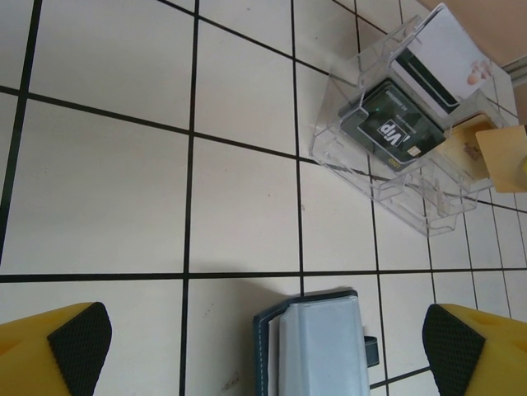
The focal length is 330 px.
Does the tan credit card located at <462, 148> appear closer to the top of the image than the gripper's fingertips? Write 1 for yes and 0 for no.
1.
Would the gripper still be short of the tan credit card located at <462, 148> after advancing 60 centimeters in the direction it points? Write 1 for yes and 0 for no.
0
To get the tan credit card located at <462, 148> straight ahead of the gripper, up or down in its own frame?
You'd move down.
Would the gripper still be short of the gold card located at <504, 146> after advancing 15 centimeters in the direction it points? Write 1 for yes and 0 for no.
1
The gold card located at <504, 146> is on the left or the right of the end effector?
That's right.
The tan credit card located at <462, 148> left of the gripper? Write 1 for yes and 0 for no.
0
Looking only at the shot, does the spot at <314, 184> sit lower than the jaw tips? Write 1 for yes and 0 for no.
0.
